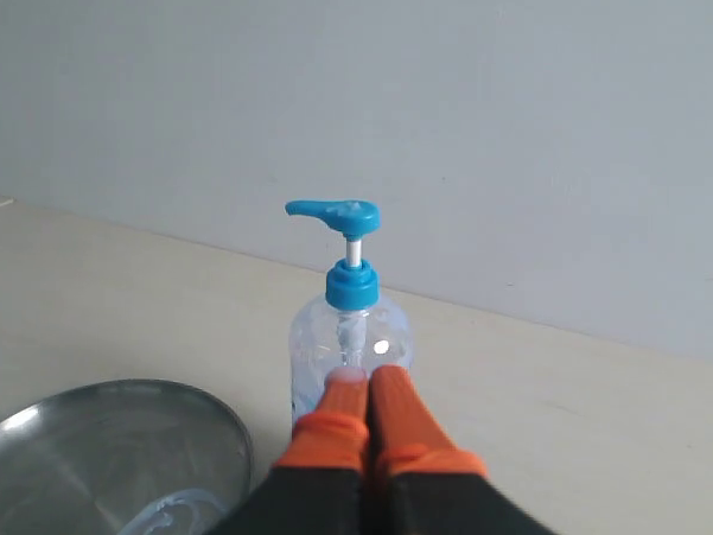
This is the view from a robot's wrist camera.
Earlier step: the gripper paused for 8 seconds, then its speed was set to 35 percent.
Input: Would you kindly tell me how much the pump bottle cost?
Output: I can't tell from the photo.
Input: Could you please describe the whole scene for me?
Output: A clear bottle with a blue pump top stands on a light-coloured surface in front of a plain pale wall. A round, grey metal dish is partly in view at the lower left, with something translucent in it. The orange-tipped fingers of a gripper reach in from the bottom of the photo.
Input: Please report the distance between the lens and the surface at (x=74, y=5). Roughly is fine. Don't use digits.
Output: Seventy-three centimetres.
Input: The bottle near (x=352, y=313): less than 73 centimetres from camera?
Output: Yep.
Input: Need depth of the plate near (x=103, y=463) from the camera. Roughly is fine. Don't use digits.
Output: Fifty centimetres.
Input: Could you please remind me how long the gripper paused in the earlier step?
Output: It paused for 8 seconds.
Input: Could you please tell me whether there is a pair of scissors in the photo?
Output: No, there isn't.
